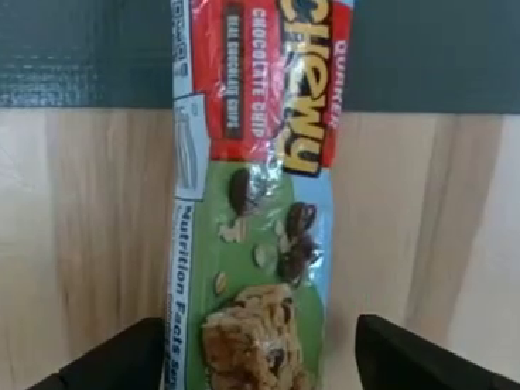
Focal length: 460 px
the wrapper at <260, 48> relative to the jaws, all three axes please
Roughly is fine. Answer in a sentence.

Expressed in the hand's own frame, the displacement to the wrapper at <260, 48> is 0cm to the left, 6cm up and 1cm back.

